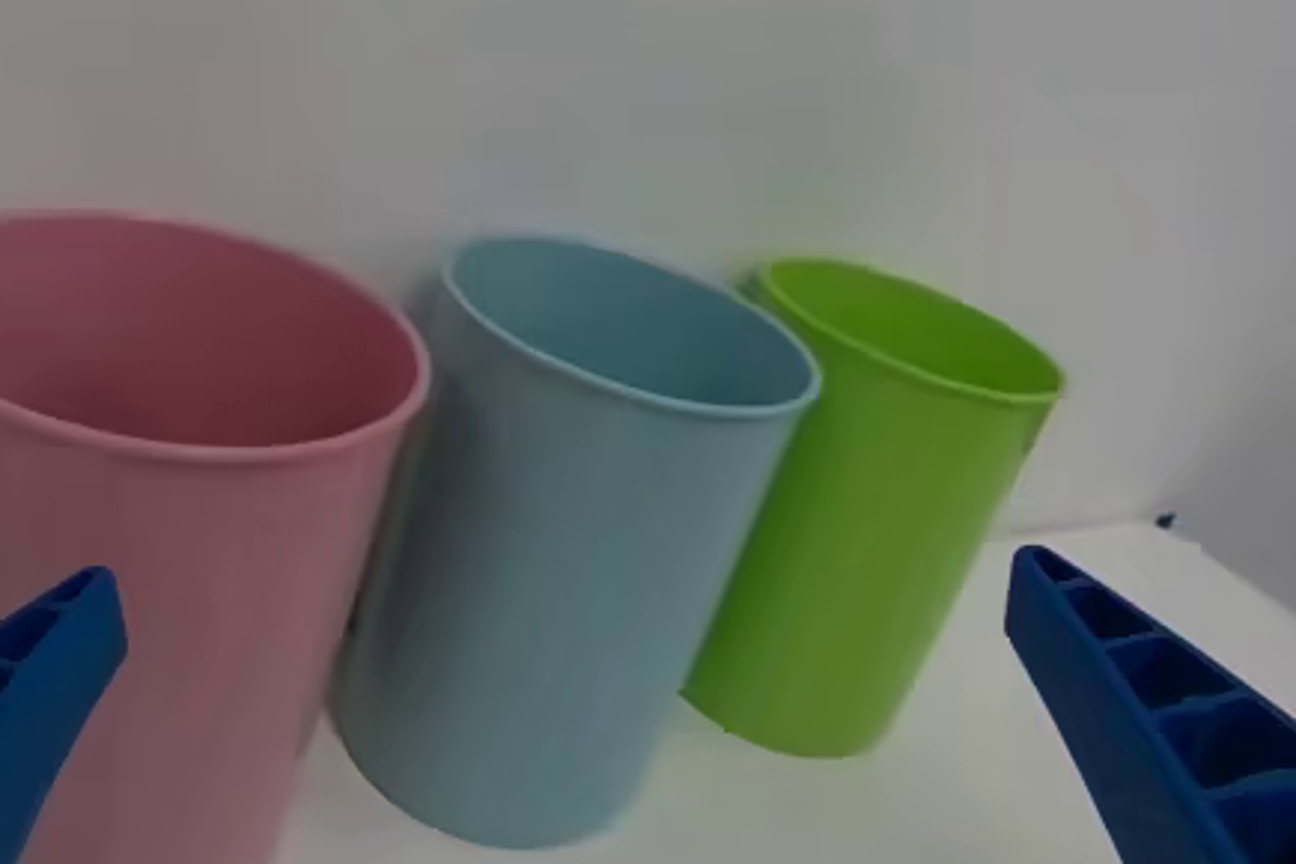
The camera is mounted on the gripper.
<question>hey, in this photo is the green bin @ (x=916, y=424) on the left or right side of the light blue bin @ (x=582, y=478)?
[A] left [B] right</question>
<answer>[B] right</answer>
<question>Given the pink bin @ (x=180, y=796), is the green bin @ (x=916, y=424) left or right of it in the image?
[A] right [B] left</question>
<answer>[A] right</answer>
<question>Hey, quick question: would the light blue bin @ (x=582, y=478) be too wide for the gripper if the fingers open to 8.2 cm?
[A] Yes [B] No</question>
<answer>[A] Yes</answer>
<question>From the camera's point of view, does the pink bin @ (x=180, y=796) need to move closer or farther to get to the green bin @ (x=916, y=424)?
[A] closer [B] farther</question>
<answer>[B] farther</answer>
